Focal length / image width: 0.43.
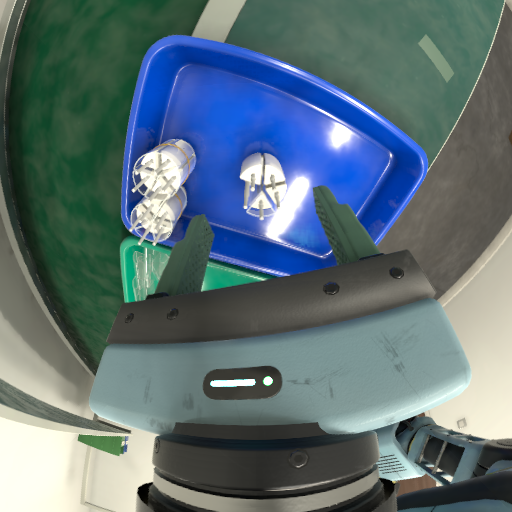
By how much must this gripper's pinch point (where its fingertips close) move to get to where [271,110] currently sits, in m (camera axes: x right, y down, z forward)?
(0.012, -0.110, 0.031)

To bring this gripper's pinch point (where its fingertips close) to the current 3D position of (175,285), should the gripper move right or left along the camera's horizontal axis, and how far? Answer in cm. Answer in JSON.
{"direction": "left", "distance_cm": 4.1}

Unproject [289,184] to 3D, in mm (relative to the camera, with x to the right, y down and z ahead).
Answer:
(37, -79, 233)

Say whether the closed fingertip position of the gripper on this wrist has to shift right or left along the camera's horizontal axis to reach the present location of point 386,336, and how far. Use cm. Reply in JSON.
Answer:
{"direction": "right", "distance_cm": 2.7}

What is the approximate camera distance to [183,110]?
0.178 meters

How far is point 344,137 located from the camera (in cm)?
19.5

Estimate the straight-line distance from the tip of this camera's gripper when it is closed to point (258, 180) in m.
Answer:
0.044

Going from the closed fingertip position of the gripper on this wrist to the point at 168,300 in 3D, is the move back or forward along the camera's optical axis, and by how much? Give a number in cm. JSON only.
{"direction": "back", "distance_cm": 7.6}

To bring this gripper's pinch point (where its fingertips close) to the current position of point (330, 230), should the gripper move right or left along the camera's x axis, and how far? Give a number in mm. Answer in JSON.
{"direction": "right", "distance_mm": 35}

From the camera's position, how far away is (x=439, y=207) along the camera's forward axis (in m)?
1.028

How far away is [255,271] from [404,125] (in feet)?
0.837

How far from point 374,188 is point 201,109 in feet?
0.695

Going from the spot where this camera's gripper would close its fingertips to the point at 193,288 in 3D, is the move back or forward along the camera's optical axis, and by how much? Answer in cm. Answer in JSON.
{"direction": "back", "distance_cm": 3.7}

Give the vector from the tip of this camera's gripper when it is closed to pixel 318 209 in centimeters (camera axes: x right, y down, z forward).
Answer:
(3.6, 0.1, -1.8)

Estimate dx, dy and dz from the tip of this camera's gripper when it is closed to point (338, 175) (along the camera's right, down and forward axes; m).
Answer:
(0.089, -0.059, 0.074)

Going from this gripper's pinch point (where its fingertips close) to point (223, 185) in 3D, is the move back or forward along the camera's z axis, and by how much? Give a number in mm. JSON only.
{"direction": "forward", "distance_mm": 84}

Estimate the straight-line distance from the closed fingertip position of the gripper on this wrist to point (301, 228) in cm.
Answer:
13.3

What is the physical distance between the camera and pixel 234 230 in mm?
272

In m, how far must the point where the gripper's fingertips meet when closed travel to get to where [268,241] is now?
0.134

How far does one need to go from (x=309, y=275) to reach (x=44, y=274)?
0.598 metres
